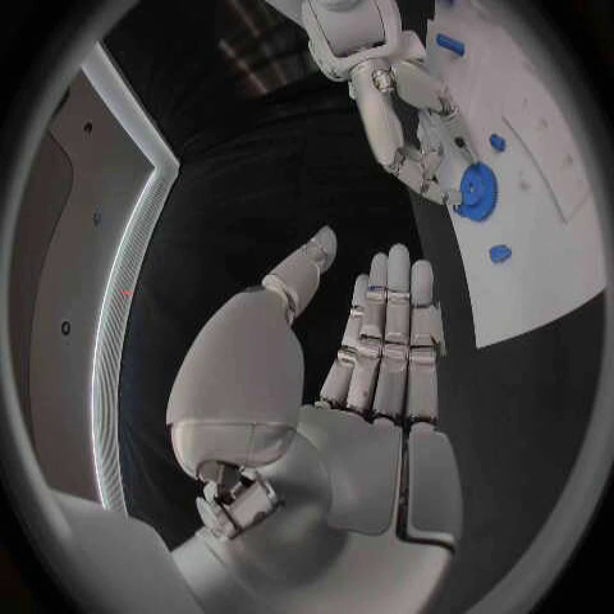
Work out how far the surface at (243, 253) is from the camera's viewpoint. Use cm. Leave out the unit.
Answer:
78.7
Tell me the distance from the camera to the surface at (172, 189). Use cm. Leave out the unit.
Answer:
123.0
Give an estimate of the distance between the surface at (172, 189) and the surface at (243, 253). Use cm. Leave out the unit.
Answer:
134.1
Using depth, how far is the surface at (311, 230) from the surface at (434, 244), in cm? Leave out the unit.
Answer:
52.9
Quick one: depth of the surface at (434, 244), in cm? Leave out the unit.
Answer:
31.2
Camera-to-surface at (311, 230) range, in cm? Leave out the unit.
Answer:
73.9
